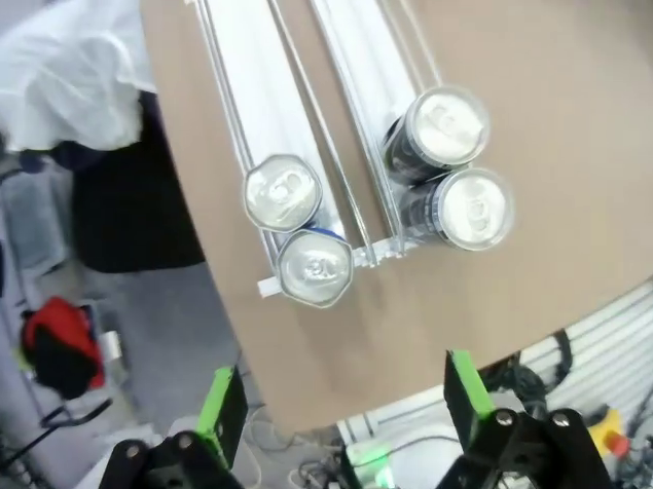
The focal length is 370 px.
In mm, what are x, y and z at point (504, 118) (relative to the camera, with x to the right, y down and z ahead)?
(198, -142, 370)

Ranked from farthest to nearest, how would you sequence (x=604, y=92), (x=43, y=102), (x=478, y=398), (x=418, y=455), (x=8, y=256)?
(x=8, y=256)
(x=43, y=102)
(x=418, y=455)
(x=604, y=92)
(x=478, y=398)

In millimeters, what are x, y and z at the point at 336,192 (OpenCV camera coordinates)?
(10, -52, 372)

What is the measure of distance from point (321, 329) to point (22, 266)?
4.736ft

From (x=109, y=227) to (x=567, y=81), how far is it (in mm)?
1015

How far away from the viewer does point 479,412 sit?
93 mm

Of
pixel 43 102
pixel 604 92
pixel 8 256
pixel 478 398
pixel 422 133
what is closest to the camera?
pixel 478 398

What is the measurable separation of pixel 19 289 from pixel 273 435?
1288 millimetres

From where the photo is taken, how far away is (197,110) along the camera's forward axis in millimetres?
368

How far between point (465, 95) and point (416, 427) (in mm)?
479

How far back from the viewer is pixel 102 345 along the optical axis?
1161mm

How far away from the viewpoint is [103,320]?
1292 mm

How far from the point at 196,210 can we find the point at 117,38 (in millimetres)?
446

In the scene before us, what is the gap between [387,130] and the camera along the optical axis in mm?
364

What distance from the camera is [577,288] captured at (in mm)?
384

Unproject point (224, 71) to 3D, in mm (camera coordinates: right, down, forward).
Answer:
(-109, -186, 363)

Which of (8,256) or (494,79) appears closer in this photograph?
(494,79)

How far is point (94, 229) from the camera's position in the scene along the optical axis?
0.869 meters

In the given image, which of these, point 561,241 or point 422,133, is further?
point 561,241

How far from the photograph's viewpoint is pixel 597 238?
38.0 centimetres

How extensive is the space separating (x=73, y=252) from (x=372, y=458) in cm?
137.2

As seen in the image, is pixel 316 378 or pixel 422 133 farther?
pixel 316 378

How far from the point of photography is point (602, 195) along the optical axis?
14.78 inches
